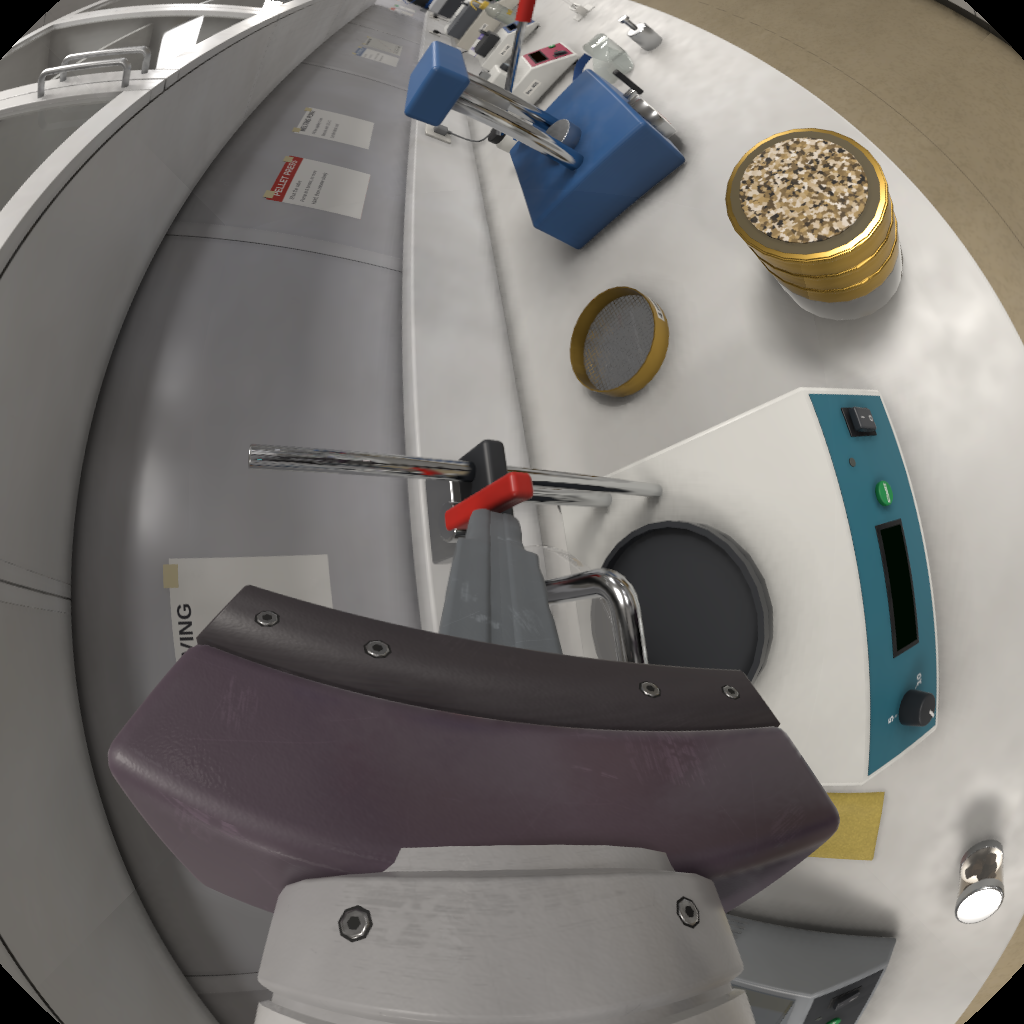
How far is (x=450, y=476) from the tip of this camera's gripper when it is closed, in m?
0.055

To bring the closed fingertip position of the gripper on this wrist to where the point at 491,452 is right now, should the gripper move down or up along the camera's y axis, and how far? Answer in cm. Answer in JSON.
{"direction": "up", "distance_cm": 4.4}

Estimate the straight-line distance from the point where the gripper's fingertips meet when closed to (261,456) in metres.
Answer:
0.113

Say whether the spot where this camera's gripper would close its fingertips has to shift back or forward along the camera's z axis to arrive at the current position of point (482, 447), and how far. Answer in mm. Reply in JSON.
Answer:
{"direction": "forward", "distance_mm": 42}

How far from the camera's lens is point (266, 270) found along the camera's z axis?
52.1 cm

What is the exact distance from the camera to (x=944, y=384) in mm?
200

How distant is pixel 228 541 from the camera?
419mm

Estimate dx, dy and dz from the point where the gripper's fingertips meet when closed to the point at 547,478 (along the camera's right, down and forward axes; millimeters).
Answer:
(32, -32, 78)

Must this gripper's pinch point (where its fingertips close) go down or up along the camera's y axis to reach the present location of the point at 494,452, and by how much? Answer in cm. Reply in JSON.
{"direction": "up", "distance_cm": 4.4}

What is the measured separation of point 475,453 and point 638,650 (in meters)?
0.141

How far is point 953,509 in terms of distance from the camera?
201 millimetres

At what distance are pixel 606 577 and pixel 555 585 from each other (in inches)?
1.15

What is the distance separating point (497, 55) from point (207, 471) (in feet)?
5.081

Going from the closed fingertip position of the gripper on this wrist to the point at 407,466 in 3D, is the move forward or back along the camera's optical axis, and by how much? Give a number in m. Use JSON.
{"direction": "forward", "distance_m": 0.023}

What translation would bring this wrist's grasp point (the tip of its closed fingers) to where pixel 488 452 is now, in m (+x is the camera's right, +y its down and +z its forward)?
(-0.003, -0.044, 0.041)

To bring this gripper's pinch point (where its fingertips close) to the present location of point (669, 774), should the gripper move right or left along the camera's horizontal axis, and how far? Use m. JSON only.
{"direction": "right", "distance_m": 0.033}

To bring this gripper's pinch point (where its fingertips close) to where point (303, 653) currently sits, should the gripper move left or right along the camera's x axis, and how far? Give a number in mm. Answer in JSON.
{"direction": "left", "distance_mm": 24}

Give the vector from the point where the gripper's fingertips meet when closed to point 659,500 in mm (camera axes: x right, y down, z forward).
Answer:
(139, -21, 159)

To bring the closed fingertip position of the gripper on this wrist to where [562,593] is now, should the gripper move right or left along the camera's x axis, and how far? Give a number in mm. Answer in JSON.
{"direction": "right", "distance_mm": 31}

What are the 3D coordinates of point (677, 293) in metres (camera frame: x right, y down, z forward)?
(0.207, -0.273, 0.436)
